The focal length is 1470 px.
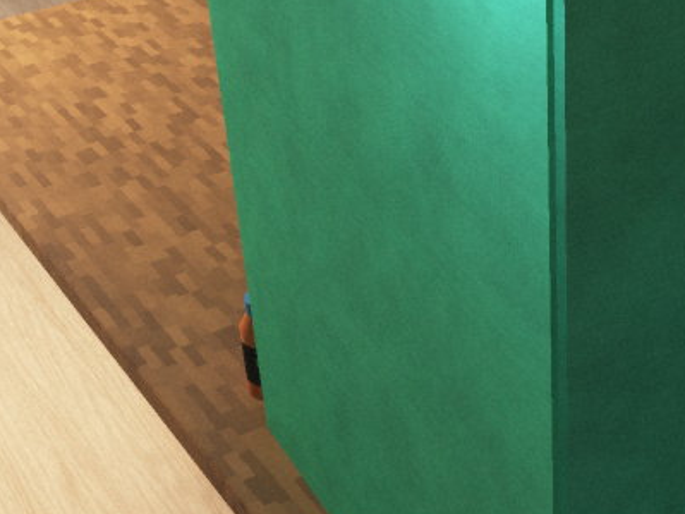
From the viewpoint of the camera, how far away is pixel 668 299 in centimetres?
67.8

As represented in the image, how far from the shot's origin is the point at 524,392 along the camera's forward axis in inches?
28.08

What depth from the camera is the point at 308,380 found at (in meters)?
1.06

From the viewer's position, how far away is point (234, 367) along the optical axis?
1285mm

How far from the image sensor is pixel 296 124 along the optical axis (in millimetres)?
917

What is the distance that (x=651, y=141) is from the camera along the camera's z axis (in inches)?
24.77

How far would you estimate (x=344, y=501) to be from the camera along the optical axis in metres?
1.06
